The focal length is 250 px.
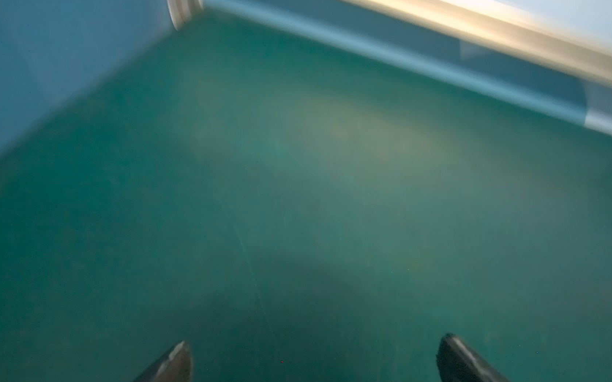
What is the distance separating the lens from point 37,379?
4.21 inches

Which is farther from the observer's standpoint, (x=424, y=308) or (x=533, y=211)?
(x=533, y=211)

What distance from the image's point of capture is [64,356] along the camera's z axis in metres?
0.113

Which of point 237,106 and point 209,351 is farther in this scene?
point 237,106

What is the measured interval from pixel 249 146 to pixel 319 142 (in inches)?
2.51

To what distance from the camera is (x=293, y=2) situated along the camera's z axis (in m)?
0.363

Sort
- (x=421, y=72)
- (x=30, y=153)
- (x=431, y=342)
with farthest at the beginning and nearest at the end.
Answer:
1. (x=421, y=72)
2. (x=30, y=153)
3. (x=431, y=342)

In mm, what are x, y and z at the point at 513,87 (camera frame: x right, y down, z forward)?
(309, -143, 367)

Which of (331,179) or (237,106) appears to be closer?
(331,179)

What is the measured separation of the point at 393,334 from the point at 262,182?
0.435ft

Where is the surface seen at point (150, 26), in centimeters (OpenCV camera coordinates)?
(-20.0, -19.7, 33.8)

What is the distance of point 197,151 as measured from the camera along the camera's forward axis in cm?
20.1

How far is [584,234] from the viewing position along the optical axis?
225 millimetres

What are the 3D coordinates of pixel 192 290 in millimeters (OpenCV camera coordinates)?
(-65, 53, 139)

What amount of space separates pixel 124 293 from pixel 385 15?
0.403 m

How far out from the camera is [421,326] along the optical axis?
0.148 m

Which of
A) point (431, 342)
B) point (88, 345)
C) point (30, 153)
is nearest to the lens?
point (88, 345)

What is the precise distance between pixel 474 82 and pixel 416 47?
0.101 metres

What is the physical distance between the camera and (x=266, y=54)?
0.311 metres

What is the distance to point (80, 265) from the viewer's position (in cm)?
13.8

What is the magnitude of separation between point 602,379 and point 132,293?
0.974ft

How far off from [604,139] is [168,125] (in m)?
0.563

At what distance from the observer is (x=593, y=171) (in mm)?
294
